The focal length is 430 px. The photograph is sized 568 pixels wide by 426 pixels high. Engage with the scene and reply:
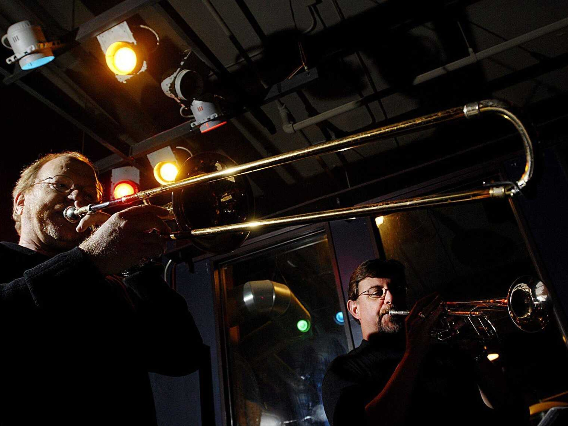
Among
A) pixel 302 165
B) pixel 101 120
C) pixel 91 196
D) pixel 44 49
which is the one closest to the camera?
pixel 91 196

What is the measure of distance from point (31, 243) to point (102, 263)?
702mm

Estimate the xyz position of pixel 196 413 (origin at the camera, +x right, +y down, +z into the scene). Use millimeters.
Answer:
(-817, 1876, 4060)

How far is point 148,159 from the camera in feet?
14.0

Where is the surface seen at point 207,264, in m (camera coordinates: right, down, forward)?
(-0.85, 0.57, 4.78)

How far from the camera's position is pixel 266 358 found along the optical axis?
4417 millimetres

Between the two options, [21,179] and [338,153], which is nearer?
[21,179]

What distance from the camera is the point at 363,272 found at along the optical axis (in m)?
2.88

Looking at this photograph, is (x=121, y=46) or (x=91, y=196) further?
(x=121, y=46)

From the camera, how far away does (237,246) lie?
1.99 m

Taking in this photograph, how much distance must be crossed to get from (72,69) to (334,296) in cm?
311

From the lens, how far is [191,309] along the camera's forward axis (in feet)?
15.2

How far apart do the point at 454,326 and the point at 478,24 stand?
91.0 inches

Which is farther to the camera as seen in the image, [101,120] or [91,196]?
[101,120]

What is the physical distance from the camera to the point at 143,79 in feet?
12.4

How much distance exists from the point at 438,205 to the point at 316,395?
3.21 metres

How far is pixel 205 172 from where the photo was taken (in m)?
2.23

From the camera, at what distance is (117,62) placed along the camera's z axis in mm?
3211

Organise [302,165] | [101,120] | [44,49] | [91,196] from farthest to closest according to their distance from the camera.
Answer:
[302,165] → [101,120] → [44,49] → [91,196]

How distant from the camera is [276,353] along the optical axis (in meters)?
4.39

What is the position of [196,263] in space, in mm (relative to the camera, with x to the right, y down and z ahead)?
(-981, 566, 4859)

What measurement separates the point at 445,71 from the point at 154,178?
285 cm

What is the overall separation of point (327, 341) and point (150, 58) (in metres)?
2.92
